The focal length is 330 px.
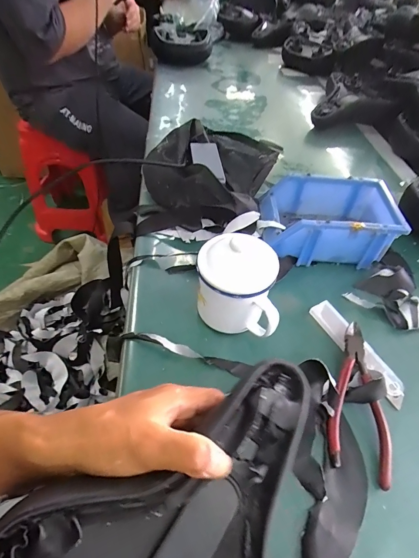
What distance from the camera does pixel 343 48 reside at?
1045 mm

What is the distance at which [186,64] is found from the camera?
111.9cm

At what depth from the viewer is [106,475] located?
0.633 ft

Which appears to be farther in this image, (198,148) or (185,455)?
(198,148)

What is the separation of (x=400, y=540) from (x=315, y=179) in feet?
1.405

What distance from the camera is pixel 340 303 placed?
43.1cm

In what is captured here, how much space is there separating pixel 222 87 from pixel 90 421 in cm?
107.6

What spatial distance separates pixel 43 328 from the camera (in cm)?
77.7

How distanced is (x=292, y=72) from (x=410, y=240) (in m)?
0.907

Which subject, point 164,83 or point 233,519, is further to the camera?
point 164,83

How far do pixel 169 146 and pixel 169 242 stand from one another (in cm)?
22.3

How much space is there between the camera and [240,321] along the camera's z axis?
14.80 inches

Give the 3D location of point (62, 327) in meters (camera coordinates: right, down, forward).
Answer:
(-0.349, 0.116, 0.788)

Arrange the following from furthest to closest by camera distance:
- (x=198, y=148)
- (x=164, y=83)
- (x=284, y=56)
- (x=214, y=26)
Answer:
(x=214, y=26)
(x=284, y=56)
(x=164, y=83)
(x=198, y=148)

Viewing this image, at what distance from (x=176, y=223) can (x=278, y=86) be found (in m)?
1.030

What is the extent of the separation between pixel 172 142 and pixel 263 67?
0.865 meters

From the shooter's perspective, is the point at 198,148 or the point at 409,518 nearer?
the point at 409,518

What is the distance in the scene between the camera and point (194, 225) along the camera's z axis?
1.635 ft

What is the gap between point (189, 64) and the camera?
1.142 metres

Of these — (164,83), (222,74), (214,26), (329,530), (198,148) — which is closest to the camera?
(329,530)

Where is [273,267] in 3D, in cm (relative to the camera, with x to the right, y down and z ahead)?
(6.5, -1.1, 33.4)

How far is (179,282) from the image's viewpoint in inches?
17.41

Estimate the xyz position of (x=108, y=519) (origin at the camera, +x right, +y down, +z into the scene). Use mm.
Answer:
(-56, 135, 185)
